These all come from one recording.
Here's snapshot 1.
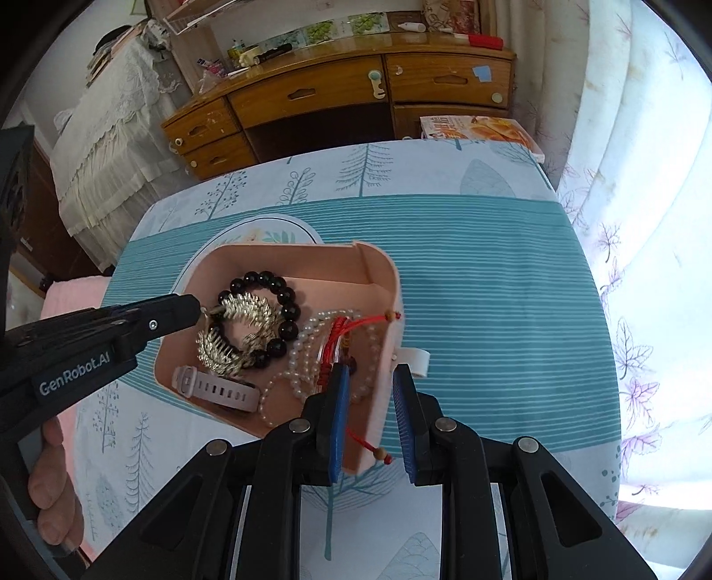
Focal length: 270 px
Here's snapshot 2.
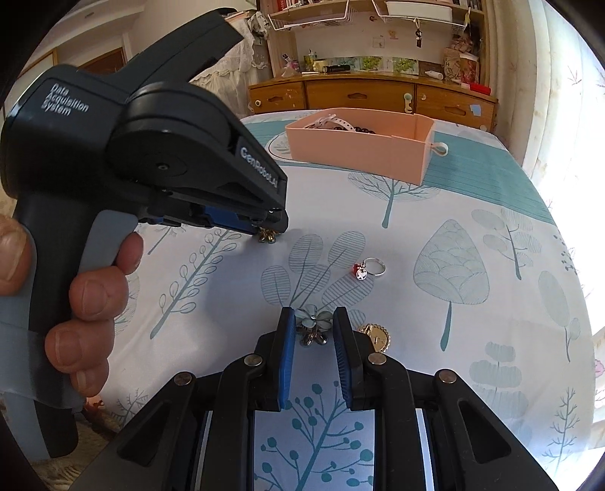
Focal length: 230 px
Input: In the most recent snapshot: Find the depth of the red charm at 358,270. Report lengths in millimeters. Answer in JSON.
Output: {"answer_mm": 145}
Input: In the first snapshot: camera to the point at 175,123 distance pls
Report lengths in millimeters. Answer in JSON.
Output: {"answer_mm": 632}
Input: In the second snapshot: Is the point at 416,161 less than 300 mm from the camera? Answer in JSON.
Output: {"answer": true}
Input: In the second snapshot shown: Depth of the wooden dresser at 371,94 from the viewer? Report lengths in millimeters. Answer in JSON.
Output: {"answer_mm": 768}
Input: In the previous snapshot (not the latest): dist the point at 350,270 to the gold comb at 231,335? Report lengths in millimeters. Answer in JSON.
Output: {"answer_mm": 114}
